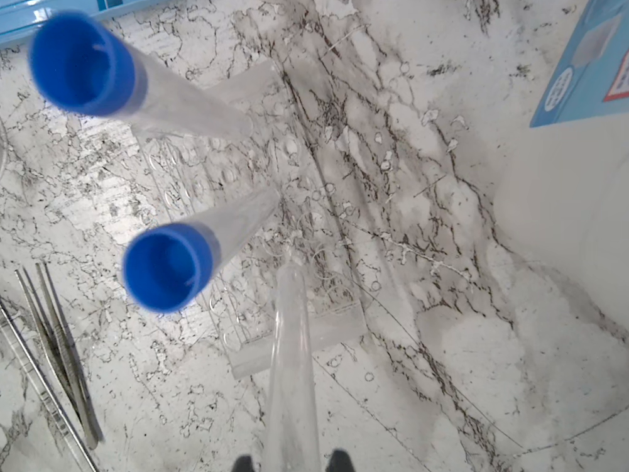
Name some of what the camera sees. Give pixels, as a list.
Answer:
- clear rack (342, 328)

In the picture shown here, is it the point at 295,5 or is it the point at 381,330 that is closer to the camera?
the point at 295,5

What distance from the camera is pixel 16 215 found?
242mm

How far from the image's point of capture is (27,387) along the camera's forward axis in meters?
0.263

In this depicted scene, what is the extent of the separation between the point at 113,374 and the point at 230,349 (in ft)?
0.259

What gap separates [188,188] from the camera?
23.7cm

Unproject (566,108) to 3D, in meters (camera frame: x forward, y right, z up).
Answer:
(0.181, 0.102, 0.049)

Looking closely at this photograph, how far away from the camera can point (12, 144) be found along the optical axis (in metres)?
0.234

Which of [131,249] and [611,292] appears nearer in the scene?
[131,249]

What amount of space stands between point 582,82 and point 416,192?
0.085 m

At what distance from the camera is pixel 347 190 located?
0.777ft

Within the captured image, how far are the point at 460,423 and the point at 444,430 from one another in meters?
0.010

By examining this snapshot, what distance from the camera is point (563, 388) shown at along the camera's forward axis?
256 mm

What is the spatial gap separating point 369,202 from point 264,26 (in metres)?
0.104

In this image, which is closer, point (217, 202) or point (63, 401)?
point (217, 202)

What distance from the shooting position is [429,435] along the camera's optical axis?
26.4cm

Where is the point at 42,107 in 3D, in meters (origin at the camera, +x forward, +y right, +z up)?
(0.230, -0.156, 0.069)

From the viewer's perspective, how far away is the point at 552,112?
0.636 feet
